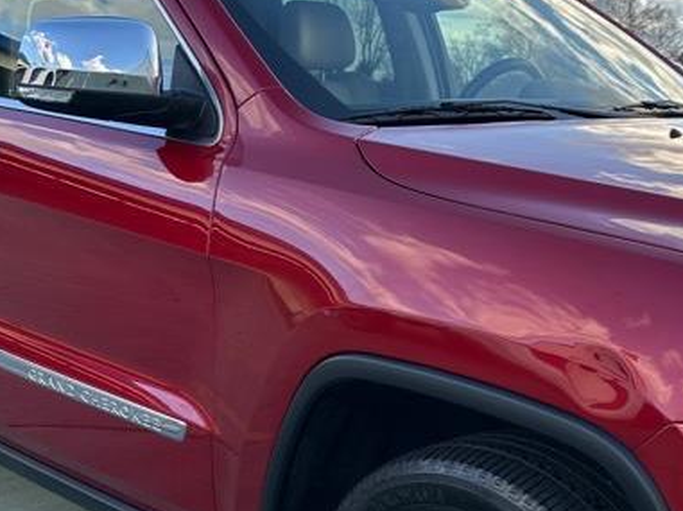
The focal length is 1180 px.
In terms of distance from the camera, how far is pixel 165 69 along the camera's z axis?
266 cm

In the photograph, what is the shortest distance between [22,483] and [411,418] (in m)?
2.53

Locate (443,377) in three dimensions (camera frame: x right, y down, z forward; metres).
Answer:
(0.17, 0.20, 1.95)

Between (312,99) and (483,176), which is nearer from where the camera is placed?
(483,176)

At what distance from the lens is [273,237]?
7.45ft

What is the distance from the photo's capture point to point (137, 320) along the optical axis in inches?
103

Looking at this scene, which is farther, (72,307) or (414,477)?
(72,307)

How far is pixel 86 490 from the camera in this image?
2935 mm

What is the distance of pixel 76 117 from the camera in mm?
2827

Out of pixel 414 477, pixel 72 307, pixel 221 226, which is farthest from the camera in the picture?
pixel 72 307

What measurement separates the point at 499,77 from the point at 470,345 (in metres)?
1.26

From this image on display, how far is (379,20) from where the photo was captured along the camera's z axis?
295 centimetres

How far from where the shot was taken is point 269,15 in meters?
2.68

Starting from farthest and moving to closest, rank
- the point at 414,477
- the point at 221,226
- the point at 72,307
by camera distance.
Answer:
the point at 72,307 → the point at 221,226 → the point at 414,477

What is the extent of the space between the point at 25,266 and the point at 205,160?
713mm

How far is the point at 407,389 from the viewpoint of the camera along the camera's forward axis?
6.79 feet

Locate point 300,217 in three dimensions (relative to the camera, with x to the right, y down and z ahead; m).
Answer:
(-0.07, -0.07, 2.23)

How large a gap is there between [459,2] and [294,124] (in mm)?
1044

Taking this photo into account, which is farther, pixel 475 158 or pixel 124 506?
pixel 124 506

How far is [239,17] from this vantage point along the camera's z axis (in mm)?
2635

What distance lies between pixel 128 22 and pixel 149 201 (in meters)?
0.36

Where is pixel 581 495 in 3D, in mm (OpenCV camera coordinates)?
(376, 377, 1810)

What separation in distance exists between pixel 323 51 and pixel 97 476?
1.14 meters
